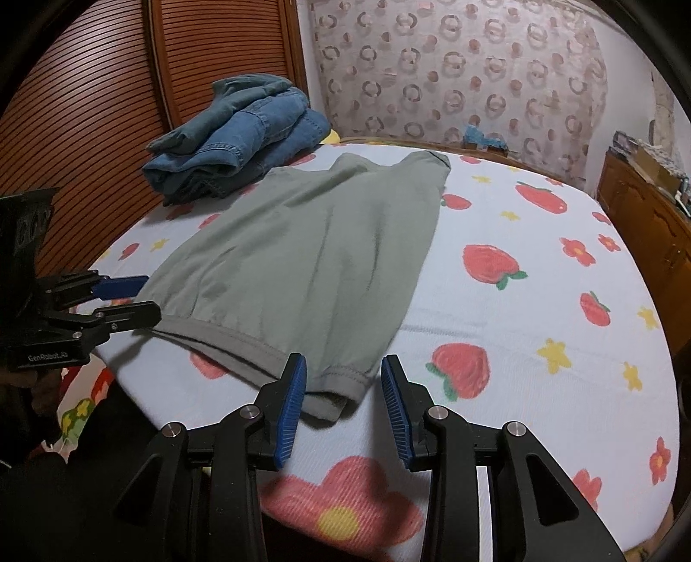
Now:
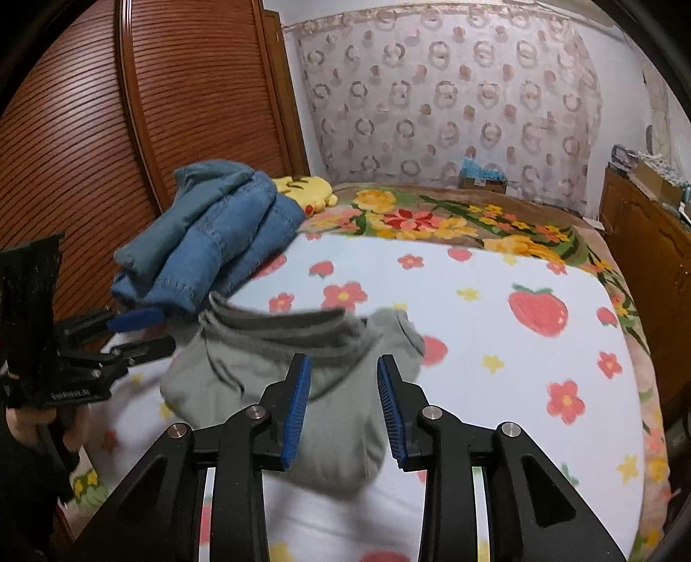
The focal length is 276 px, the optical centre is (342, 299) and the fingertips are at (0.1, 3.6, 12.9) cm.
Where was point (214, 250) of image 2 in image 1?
[260, 126]
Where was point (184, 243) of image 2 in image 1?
[231, 120]
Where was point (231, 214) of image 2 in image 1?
[275, 106]
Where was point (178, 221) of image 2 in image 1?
[227, 104]
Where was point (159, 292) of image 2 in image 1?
[203, 155]
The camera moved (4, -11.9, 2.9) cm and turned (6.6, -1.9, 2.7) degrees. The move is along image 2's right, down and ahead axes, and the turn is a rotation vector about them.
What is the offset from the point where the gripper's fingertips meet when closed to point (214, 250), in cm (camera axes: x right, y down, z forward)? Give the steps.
Match in image 1: (260, 126)
Lens distortion: too large to triangulate
Depth ≈ 28.0 cm
Right of the camera ≈ -14.2 cm
Down from the camera ≈ -5.5 cm
Offset = (right, down, depth) − fingertips = (-14.2, -5.5, 28.0) − (0.1, 3.6, 12.9) = (-14.3, -9.1, 15.1) cm
Between the fingers? no
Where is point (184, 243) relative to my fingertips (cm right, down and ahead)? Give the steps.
Match in image 1: (231, 120)
Lens distortion: too large to triangulate
Depth ≈ 27.4 cm
Right of the camera ≈ -18.0 cm
Down from the camera ≈ -6.5 cm
Offset = (right, down, depth) − fingertips = (-18.0, -6.5, 27.4) − (0.1, 3.6, 12.9) = (-18.1, -10.1, 14.5) cm
Between the fingers? no
